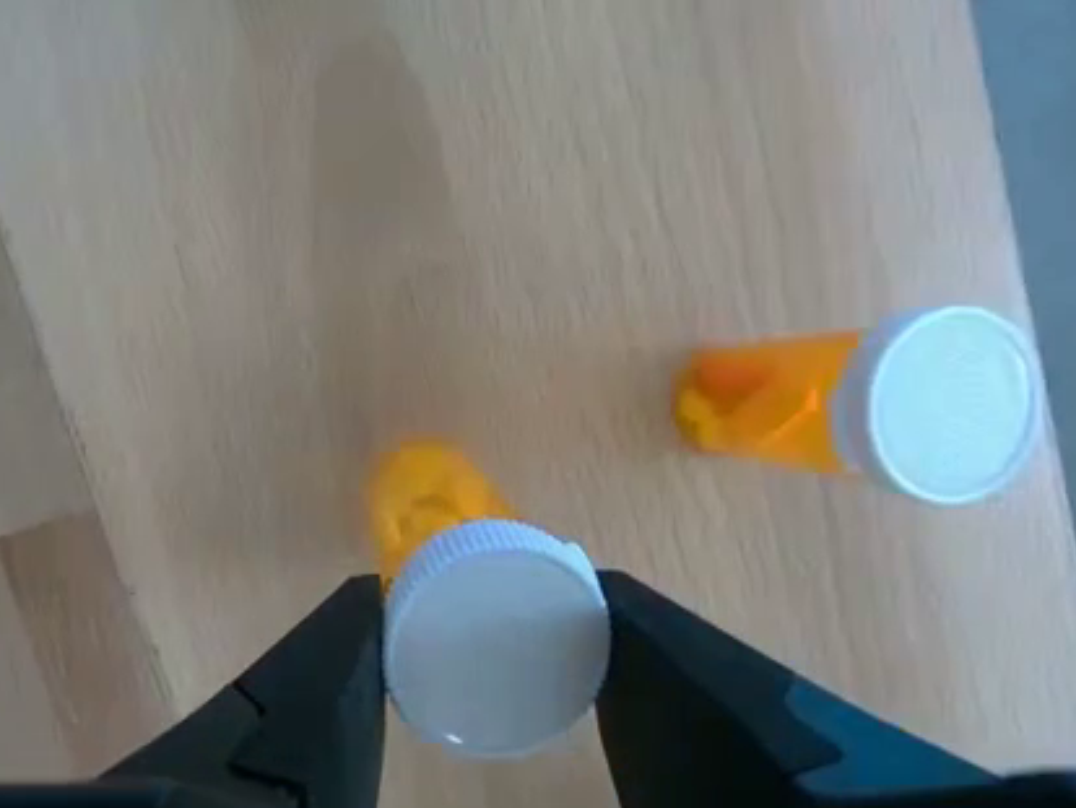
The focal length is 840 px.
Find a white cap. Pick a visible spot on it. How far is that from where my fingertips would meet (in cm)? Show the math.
Where the fingertips would meet: pixel (497, 606), depth ≈ 10.9 cm
White cap: pixel (495, 609), depth ≈ 9.3 cm
Ahead = object depth - fingertip depth = 9.3 - 10.9 = -1.6 cm
Right of the fingertips ≈ -0.2 cm
Down from the fingertips ≈ -0.2 cm
Straight-line distance = sqrt(ahead^2 + right^2 + down^2) = sqrt((-1.6)^2 + (-0.2)^2 + (-0.2)^2) = 1.6 cm
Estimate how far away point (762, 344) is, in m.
0.152
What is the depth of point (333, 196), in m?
0.156
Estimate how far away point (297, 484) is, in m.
0.159
